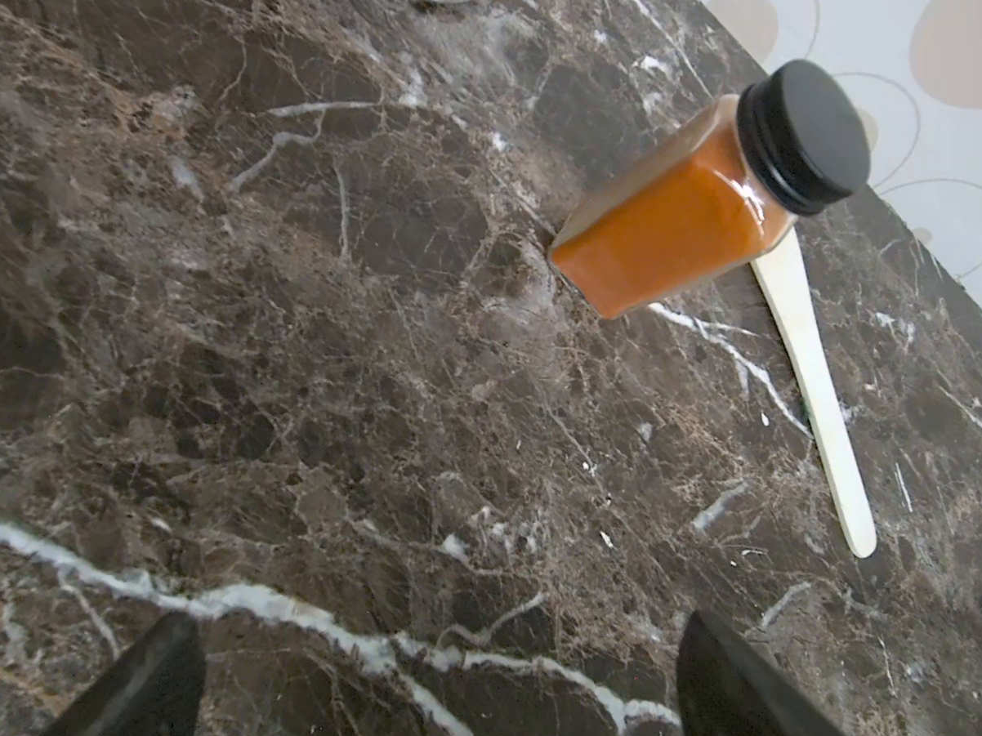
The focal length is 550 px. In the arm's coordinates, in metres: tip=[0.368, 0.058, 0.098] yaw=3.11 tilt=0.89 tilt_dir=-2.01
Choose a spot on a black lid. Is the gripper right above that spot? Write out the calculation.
Black lid: at (800, 127)
Spot straight below the gripper: (311, 590)
Gap right in the image ≈ 0.103 m
Gap up in the image ≈ 0.118 m
Image right, in the arm's axes = (cos(yaw), sin(yaw)) = (cos(3.11), sin(3.11)) = (-1.000, 0.032)
Image up, in the arm's axes = (-sin(yaw), cos(yaw)) = (-0.032, -1.000)
Move = gap right · image right + gap up · image up = 0.103 · (-1.000, 0.032) + 0.118 · (-0.032, -1.000) = (-0.107, -0.115) m
Goal = tip + move = (0.368, 0.058) + (-0.107, -0.115) = (0.261, -0.057) m
Length of the move = √((-0.107)² + (-0.115)²) = 0.157 m
Lined up (within 0.02 m)? 0.157 ≥ 0.02, so no
